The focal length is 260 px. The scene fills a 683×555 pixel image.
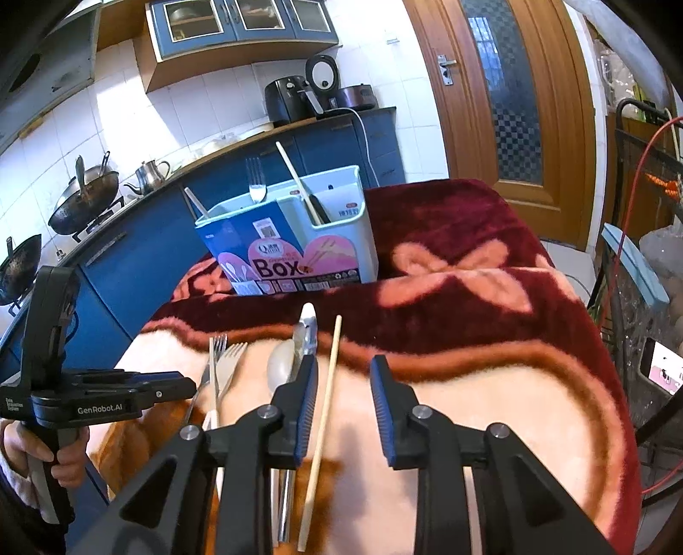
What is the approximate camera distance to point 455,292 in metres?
0.217

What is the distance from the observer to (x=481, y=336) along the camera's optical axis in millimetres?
175

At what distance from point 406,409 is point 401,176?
5.305ft

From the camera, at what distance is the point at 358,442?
142 millimetres

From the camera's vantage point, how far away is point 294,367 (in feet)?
0.629

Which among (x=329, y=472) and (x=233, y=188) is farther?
(x=233, y=188)

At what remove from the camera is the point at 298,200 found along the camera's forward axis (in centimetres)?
21.8

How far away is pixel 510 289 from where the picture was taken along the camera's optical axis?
0.198m

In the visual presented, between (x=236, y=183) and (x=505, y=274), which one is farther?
(x=236, y=183)

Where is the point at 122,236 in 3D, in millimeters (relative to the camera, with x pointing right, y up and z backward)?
(-591, 160, -504)

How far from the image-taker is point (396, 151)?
53.56 inches

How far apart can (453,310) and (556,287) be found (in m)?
0.109

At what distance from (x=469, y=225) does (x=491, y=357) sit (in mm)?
204

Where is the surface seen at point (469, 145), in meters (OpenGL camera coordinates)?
(0.671, 0.795, -1.097)

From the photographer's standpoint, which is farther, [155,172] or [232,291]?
[155,172]

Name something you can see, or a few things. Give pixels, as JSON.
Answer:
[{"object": "plush blanket", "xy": [491, 419]}]

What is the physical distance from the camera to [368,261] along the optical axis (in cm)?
26.6

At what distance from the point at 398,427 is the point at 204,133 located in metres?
1.427
